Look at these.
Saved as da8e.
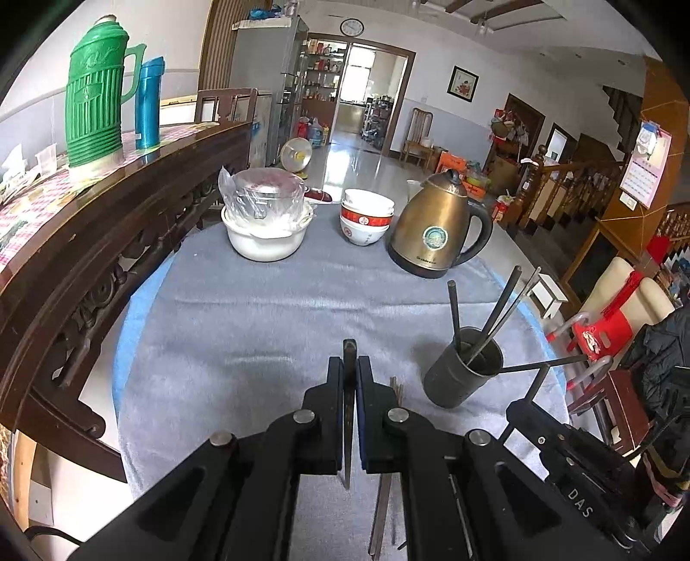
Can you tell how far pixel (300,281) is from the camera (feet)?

~1.6 feet

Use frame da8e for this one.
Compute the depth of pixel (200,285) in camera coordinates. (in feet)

~1.4 feet

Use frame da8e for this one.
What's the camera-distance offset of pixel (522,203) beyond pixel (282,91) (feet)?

~1.7 feet

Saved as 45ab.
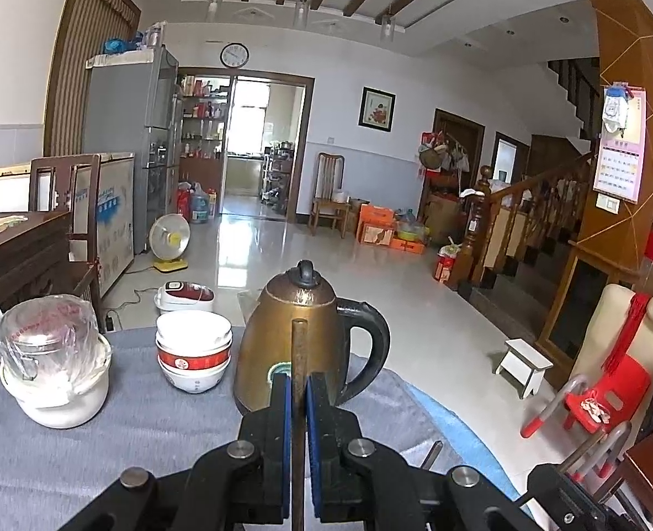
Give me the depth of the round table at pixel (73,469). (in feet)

~0.9 feet

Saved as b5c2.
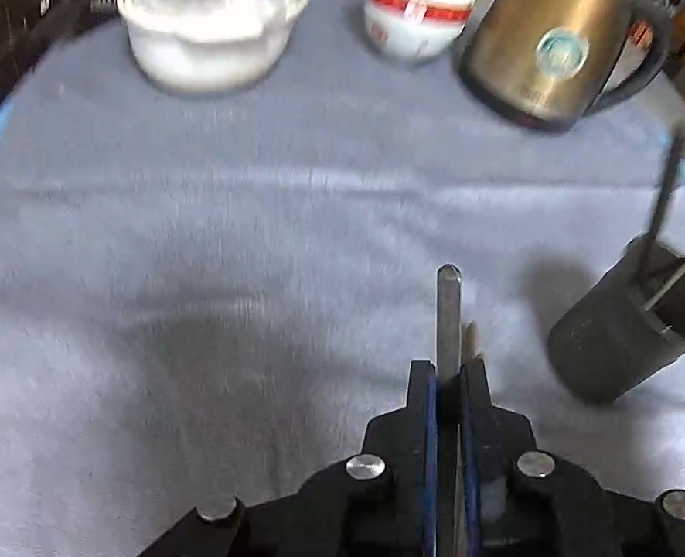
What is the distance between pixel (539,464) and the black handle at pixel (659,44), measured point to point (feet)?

~1.7 feet

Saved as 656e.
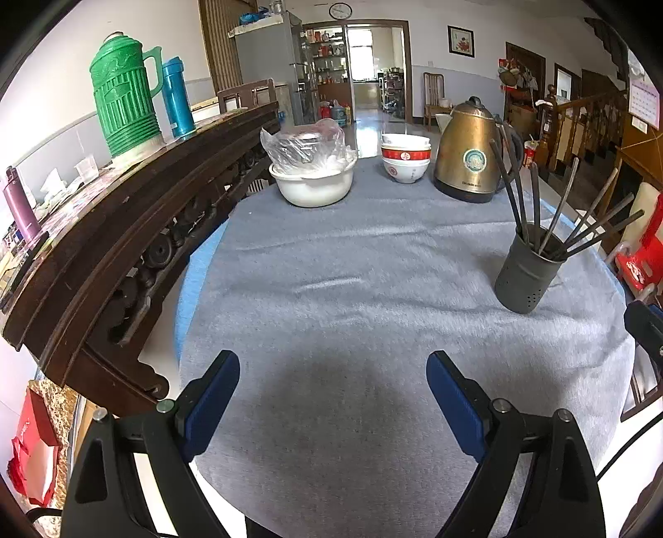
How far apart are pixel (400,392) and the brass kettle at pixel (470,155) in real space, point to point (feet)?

~1.5 feet

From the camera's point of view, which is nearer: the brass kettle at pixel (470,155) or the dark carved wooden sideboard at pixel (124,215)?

the dark carved wooden sideboard

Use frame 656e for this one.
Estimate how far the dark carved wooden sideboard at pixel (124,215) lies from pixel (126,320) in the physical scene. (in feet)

~0.5 feet

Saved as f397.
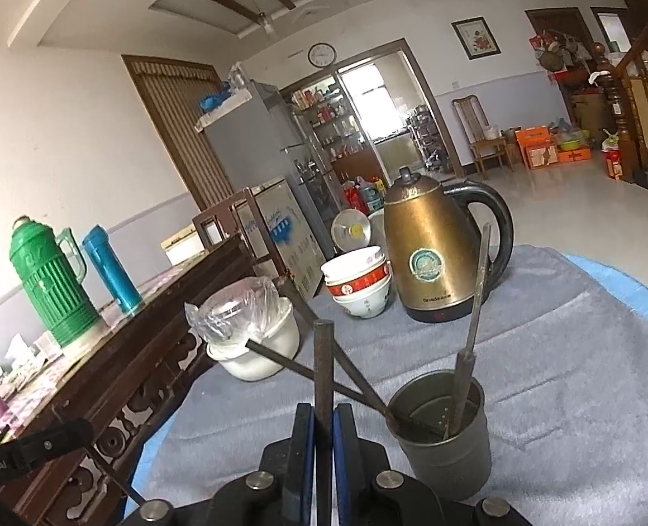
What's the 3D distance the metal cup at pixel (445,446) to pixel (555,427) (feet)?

~0.5 feet

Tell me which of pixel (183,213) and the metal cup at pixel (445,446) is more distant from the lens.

pixel (183,213)

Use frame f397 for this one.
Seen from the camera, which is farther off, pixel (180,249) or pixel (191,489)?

pixel (180,249)

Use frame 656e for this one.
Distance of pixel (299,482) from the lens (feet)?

~0.6 feet

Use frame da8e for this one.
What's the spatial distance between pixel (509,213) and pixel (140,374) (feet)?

~11.7 feet

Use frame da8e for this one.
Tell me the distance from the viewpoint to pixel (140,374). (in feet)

~0.9 feet

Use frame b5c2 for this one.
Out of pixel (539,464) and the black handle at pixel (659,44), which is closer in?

pixel (539,464)

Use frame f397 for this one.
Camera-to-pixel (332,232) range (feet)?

~8.8 feet

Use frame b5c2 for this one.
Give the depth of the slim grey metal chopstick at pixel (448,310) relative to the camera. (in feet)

~0.4 feet

